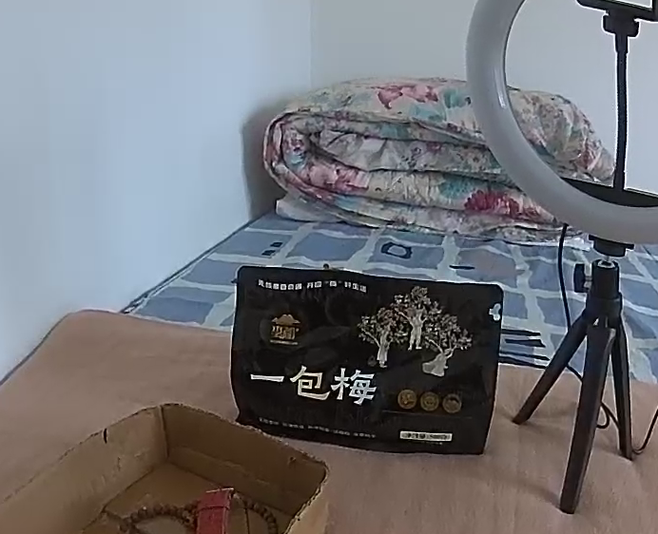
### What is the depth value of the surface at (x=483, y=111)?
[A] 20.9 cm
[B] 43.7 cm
B

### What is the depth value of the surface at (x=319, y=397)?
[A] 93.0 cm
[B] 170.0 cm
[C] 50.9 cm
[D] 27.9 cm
C

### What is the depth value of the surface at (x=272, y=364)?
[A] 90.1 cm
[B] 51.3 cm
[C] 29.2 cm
B

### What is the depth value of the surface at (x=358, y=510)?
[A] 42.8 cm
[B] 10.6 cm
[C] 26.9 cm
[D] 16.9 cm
A

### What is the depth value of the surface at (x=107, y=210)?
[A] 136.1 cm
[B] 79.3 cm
B

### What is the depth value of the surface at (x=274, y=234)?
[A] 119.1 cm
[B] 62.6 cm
A

